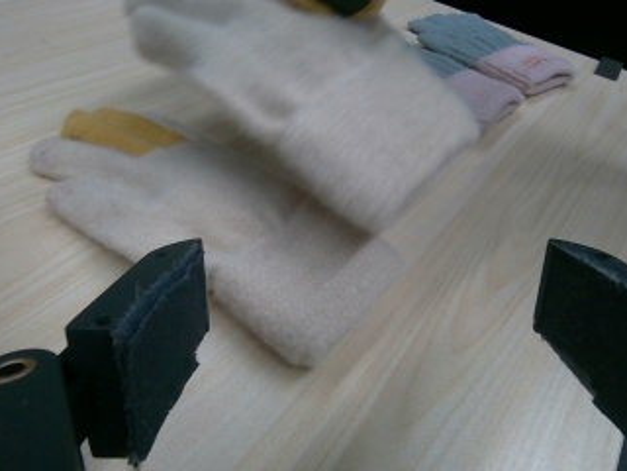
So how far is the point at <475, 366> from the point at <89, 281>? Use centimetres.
17
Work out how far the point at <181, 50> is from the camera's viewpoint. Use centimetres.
18
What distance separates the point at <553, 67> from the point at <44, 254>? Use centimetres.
38
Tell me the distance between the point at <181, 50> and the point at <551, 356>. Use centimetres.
21
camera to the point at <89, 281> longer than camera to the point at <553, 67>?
no
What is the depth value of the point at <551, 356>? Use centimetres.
18
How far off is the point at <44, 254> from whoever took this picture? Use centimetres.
19
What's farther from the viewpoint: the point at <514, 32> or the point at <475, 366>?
point at <514, 32>
